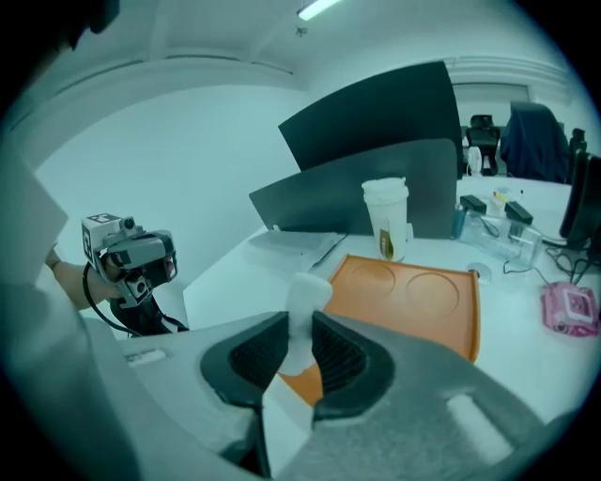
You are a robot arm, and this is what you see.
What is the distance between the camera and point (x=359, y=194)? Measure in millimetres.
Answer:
383mm.
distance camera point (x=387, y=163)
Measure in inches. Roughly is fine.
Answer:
11in.
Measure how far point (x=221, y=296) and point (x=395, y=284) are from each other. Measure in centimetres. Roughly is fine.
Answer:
57cm.
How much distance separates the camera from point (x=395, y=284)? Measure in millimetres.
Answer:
205mm.
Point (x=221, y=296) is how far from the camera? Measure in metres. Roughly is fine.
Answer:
0.49m.
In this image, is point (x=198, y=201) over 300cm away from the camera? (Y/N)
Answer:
N.
